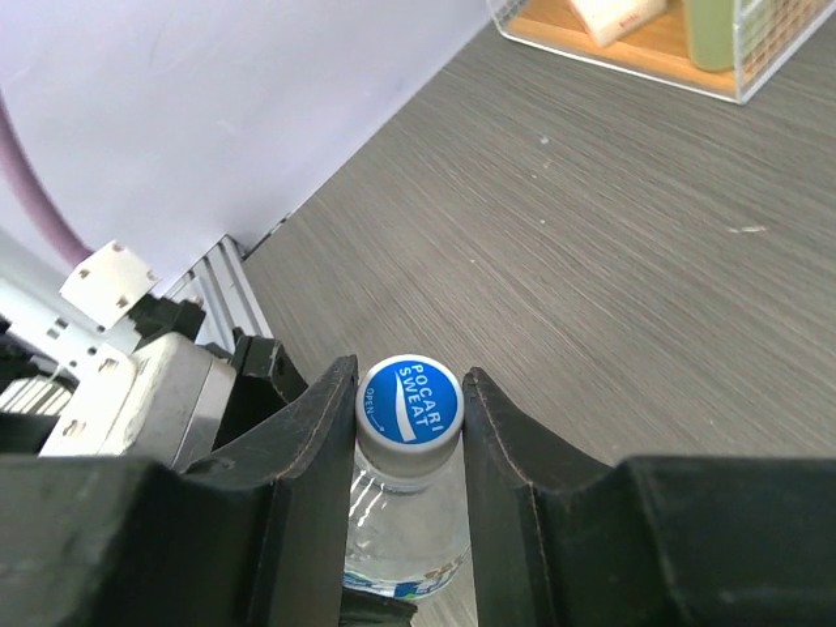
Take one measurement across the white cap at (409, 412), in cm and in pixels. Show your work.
Physical size ≈ 3.1 cm
Edge pixels: (409, 355), (409, 477)
Size in pixels = 477 - 355 = 122 px
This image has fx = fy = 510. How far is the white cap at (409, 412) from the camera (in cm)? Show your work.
Depth = focal length * physical size / size in pixels = 510 * 3.1 / 122 = 13.0 cm
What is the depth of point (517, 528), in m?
0.066
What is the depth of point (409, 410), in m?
0.128
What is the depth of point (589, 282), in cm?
41.1
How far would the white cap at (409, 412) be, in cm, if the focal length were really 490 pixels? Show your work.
Depth = focal length * physical size / size in pixels = 490 * 3.1 / 122 = 12.5 cm
